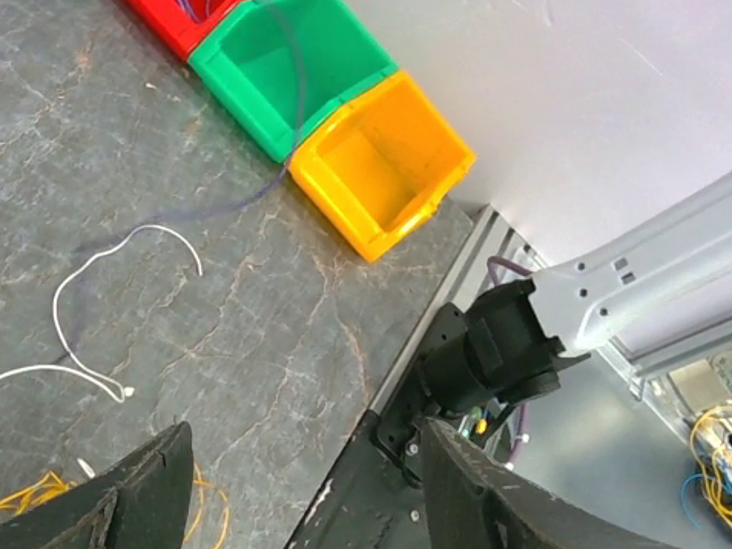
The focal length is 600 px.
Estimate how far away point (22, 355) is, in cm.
37.1
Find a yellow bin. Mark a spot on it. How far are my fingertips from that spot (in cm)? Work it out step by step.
Where the fingertips would meet: pixel (303, 437), depth: about 14.9 cm
Yellow bin: pixel (384, 158), depth: about 66.5 cm
Forward = object depth - fingertip depth = 66.5 - 14.9 = 51.6 cm
Right of the fingertips: about 8.1 cm
Down from the fingertips: about -24.1 cm
Straight-line distance = sqrt(forward^2 + right^2 + down^2) = sqrt(51.6^2 + 8.1^2 + (-24.1)^2) = 57.5 cm
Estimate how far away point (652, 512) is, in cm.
67.2
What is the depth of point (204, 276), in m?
0.47
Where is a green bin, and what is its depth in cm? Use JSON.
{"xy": [230, 54], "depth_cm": 55.8}
